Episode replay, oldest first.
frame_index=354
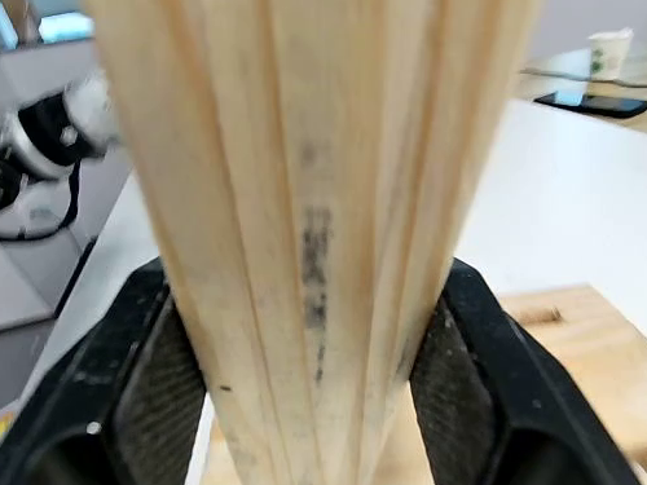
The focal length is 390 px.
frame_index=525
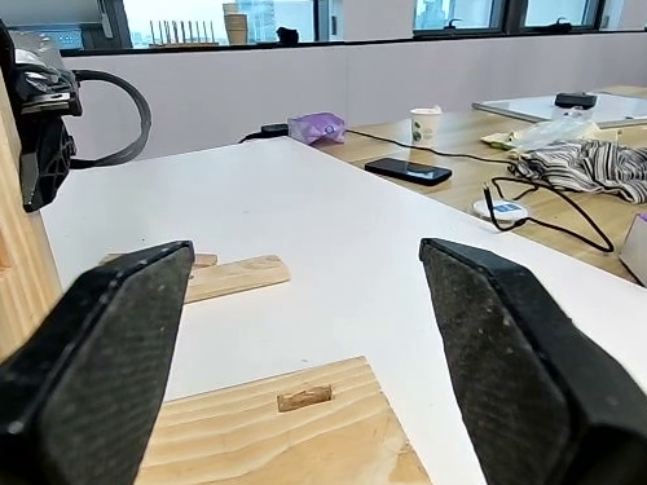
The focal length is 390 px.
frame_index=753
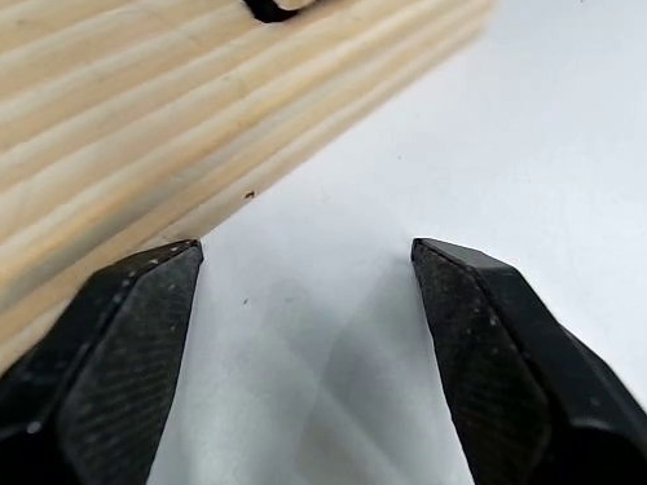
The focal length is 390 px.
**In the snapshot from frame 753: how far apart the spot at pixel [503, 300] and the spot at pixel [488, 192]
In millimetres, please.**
roughly 68 mm

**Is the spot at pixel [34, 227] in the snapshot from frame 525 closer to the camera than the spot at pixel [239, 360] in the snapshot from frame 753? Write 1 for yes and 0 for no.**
0

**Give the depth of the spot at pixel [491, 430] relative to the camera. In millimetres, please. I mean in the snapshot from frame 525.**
roughly 70 mm

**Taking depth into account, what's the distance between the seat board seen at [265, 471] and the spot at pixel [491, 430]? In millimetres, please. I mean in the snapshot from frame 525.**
roughly 170 mm

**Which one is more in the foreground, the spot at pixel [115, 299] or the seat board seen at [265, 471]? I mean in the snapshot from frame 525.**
the spot at pixel [115, 299]

